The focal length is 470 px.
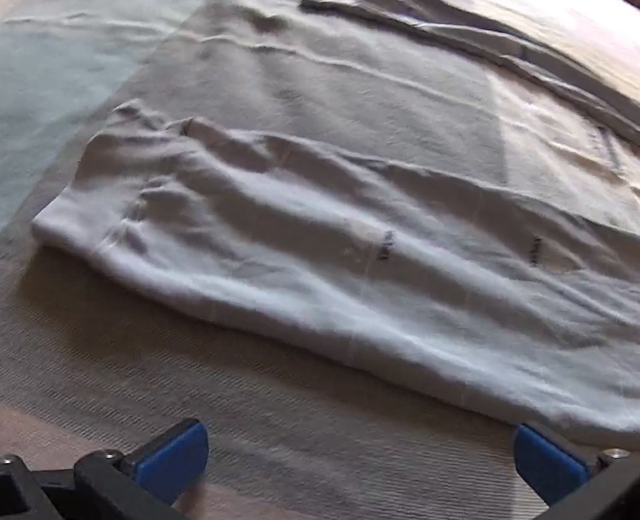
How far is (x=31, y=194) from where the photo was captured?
19.6cm

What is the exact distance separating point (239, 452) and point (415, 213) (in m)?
0.14

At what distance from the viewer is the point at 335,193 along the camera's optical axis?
22.7 centimetres

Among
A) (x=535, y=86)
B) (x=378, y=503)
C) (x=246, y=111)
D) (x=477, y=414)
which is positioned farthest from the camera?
(x=535, y=86)

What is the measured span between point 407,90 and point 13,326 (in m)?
0.27

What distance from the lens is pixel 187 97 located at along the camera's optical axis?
0.26m

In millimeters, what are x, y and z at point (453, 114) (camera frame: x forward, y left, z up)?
(296, -87, 99)

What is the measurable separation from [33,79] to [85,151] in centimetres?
10.9

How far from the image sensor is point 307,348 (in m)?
0.18

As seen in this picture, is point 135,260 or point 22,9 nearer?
point 135,260

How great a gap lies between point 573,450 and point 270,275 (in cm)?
13.0

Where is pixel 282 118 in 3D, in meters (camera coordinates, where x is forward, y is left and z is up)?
(0.257, 0.022, 0.080)

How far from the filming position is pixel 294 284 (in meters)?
0.19

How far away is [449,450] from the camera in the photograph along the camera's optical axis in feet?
0.54

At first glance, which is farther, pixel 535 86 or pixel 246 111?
pixel 535 86

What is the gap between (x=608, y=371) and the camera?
0.649ft

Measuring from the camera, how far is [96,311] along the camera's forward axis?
0.17 meters

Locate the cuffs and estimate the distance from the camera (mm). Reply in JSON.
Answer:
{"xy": [71, 216], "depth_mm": 182}
